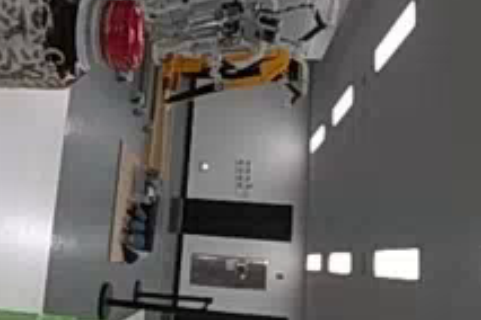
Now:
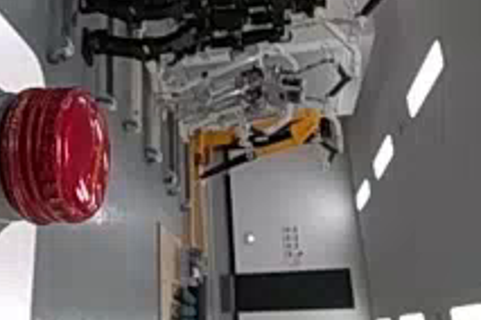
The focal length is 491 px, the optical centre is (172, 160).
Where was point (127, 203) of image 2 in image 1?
[94, 119]
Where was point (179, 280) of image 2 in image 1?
[134, 197]
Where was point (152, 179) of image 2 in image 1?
[120, 97]
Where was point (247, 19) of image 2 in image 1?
out of view
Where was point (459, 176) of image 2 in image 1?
[406, 134]
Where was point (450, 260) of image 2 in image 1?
[383, 208]
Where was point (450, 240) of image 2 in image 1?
[387, 190]
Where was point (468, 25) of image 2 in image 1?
out of view
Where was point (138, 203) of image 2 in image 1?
[105, 119]
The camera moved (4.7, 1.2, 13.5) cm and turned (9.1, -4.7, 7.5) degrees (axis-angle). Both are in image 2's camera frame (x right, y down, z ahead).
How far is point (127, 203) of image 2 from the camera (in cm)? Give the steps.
Same point in image 1: (94, 119)
Lens distortion: small
Corrected for the turn = (94, 119) rotated by (-9.1, 4.7, -7.5) degrees = (135, 205)
Disparity in x = 135 - 127 = 8 px, too small to triangulate
Depth ≈ 372.7 cm
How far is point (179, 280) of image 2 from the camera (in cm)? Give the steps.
Same point in image 1: (134, 197)
Lens distortion: small
Corrected for the turn = (134, 197) rotated by (-9.1, 4.7, -7.5) degrees = (184, 279)
Disparity in x = 184 - 179 = 5 px, too small to triangulate
Depth ≈ 485.1 cm
